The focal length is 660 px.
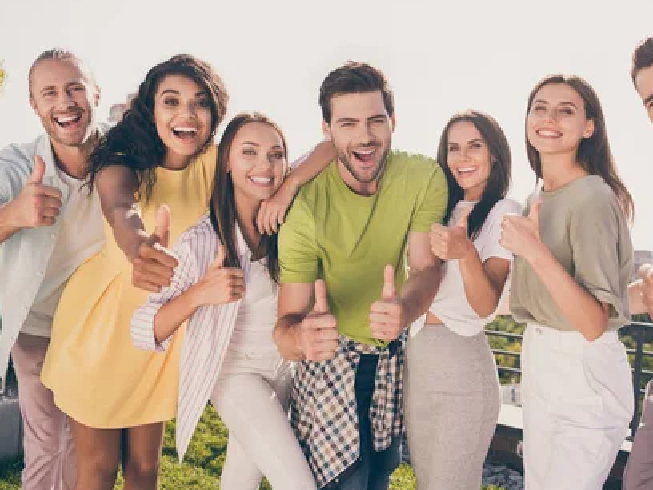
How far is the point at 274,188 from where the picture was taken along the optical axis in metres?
2.89

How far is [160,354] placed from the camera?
2.99 m

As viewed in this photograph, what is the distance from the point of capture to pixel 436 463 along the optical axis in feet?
8.68

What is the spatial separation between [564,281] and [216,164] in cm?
155

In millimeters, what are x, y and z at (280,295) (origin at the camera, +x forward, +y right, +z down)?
(2755, -183, 205)

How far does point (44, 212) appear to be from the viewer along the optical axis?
2.86 m

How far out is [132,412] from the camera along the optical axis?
294 cm

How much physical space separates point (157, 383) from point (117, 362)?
197 millimetres

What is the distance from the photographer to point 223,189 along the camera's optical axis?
2872 millimetres

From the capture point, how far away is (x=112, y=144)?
298 centimetres

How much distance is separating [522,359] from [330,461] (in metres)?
0.85

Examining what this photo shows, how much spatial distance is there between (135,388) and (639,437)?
6.79 ft

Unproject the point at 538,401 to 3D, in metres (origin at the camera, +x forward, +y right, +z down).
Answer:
(2.41, 0.78, 0.57)

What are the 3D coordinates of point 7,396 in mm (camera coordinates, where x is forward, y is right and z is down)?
(4909, -2221, 1053)

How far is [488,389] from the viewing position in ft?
8.78

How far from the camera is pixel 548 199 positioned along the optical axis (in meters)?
2.54

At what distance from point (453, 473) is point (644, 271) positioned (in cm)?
114

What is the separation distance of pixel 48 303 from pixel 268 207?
1.28 meters

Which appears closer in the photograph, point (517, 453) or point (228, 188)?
point (228, 188)

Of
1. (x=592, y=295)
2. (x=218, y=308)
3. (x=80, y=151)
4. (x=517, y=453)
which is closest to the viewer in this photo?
(x=592, y=295)

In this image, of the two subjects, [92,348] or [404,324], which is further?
[92,348]

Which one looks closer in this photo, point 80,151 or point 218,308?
point 218,308

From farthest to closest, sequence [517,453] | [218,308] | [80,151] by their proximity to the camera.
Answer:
1. [517,453]
2. [80,151]
3. [218,308]
